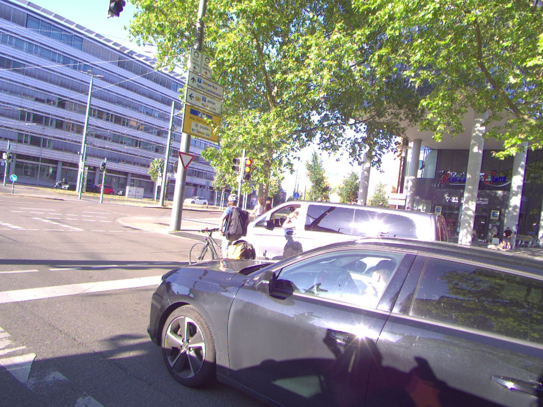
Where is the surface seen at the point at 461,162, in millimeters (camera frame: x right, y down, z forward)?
(23732, -4855, 40949)

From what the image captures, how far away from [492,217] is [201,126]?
91.9 ft

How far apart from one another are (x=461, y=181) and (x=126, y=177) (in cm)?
5743

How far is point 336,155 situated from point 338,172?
31947 mm

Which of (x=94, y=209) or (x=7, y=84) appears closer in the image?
(x=94, y=209)

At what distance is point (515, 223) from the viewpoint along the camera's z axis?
2636 centimetres

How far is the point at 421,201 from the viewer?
39466mm

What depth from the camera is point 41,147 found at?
5372 cm

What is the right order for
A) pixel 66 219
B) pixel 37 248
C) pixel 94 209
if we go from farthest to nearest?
1. pixel 94 209
2. pixel 66 219
3. pixel 37 248

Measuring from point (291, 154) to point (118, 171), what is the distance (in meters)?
57.5

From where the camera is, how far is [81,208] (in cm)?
2166

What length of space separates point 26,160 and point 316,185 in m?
45.9

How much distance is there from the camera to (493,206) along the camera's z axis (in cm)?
2994

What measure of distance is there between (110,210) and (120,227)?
31.6ft

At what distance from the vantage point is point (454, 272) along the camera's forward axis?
1997 millimetres

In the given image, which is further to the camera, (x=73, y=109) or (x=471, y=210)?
(x=73, y=109)

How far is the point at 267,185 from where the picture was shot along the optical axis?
58.5 feet

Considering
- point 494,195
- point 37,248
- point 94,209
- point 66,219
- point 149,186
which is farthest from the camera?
point 149,186

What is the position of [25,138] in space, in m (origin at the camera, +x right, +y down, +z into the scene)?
(-37.09, -9.39, 52.55)

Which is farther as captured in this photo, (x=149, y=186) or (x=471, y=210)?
(x=149, y=186)

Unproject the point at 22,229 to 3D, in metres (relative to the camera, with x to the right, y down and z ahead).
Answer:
(-7.47, 0.75, 10.36)

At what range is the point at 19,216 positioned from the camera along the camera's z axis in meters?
13.4

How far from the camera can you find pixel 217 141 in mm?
16040
